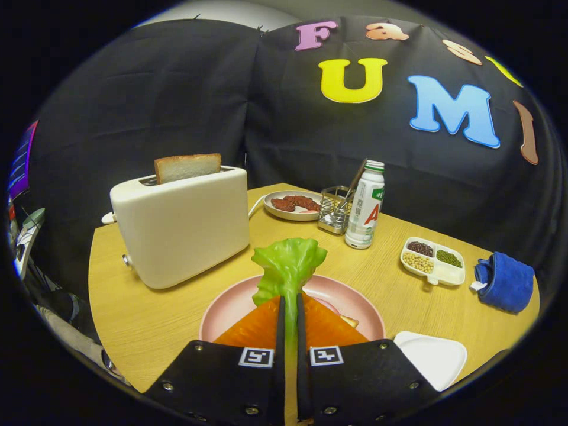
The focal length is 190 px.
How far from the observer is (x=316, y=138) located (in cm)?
80.9

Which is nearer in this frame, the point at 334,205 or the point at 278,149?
the point at 334,205

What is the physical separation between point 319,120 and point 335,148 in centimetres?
17.3

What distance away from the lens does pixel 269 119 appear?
949mm

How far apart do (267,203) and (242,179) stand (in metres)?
0.30

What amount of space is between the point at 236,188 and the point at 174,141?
2.610ft

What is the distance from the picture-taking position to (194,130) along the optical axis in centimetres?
86.4

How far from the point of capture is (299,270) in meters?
0.15

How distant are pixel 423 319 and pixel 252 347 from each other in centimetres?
27.5

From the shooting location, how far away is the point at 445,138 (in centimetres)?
44.7

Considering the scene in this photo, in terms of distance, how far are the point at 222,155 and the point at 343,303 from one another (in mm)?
1074

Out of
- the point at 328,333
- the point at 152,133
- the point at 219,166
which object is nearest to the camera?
the point at 328,333

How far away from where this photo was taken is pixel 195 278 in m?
0.29

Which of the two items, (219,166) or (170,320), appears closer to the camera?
(170,320)

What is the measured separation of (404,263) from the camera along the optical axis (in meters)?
0.31

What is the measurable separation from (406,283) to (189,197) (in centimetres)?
38.7

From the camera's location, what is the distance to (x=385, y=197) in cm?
67.1

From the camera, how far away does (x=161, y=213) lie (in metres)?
0.21

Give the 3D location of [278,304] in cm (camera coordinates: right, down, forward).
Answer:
(-0.4, 7.3, 12.1)

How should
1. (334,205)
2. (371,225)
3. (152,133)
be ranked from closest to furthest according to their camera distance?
(371,225) < (334,205) < (152,133)

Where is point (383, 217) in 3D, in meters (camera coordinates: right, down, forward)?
(0.323, 0.014, 0.576)

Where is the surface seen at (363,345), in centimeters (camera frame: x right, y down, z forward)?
(3.4, 6.6, 6.0)

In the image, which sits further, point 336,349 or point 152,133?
point 152,133
